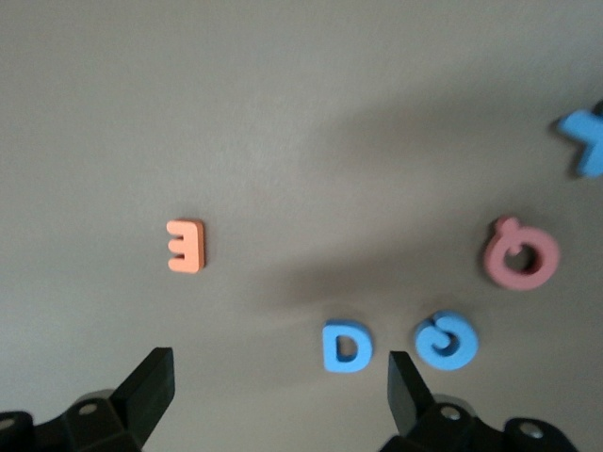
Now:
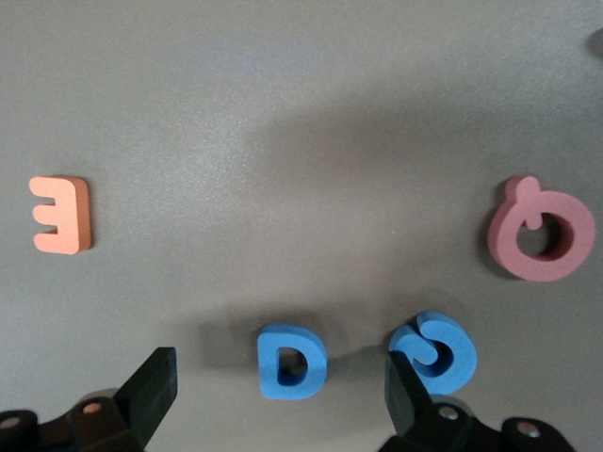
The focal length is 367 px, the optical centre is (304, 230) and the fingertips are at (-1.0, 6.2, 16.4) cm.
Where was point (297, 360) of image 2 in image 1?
[350, 344]
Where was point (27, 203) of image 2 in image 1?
[165, 239]
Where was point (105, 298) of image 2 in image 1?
[213, 303]
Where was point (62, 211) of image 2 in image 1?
[188, 244]
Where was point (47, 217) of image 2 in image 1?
[178, 248]
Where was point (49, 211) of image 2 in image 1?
[179, 244]
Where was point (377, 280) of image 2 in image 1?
[406, 288]
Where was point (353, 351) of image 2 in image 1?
[390, 338]
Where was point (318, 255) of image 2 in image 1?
[364, 271]
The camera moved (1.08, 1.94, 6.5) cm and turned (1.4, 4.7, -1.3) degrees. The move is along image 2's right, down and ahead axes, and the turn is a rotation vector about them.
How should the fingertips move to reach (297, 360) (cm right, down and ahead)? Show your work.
Same point in image 1: (350, 344)
Lens distortion: small
With the camera's turn undone = (350, 344) rotated by (-1.4, -4.7, 1.3) degrees = (317, 354)
Parallax in x = 317 - 297 = 20 px
Pixels from centre = 317 - 304 = 13 px
Depth = (focal length · move right - pixels from centre · move ahead) / parallax = (367 · 1.08 - 13 · 6.5) / 20 = (396.36 - 84.5) / 20 = 311.86 / 20 = 15.6 cm
Right of the camera = (x - centre x) · depth / focal length = (297 - 304) · 15.6 / 367 = -0.3 cm
Down from the camera = (y - centre y) · depth / focal length = (360 - 230) · 15.6 / 367 = 5.5 cm
From the fingertips = (right, down, depth) - fingertips = (-0.3, 5.5, 15.6) - (-1.0, 6.2, 16.4) = (0.7, -0.7, -0.8) cm
Between the fingers? yes
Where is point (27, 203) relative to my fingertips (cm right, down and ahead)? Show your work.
Same point in image 1: (165, 239)
Lens distortion: small
With the camera's turn undone = (165, 239) rotated by (-1.4, -4.7, 1.3) degrees = (129, 245)
Parallax in x = 129 - 27 = 102 px
Pixels from centre = 129 - 304 = -175 px
Depth = (focal length · move right - pixels from centre · move ahead) / parallax = (367 · 1.08 - (-175) · 6.5) / 102 = (396.36 - (-1137.5)) / 102 = 1533.86 / 102 = 15.0 cm
Right of the camera = (x - centre x) · depth / focal length = (27 - 304) · 15.0 / 367 = -11.3 cm
Down from the camera = (y - centre y) · depth / focal length = (203 - 230) · 15.0 / 367 = -1.1 cm
From the fingertips = (right, down, depth) - fingertips = (-11.3, -1.1, 15.0) - (-1.0, 6.2, 16.4) = (-10.3, -7.3, -1.4) cm
Between the fingers? no
